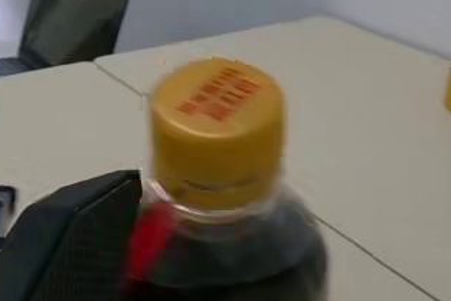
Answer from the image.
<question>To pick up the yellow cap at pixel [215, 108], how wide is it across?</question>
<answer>27 mm</answer>
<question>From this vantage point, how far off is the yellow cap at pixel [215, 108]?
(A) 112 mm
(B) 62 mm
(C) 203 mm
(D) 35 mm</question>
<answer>(A) 112 mm</answer>
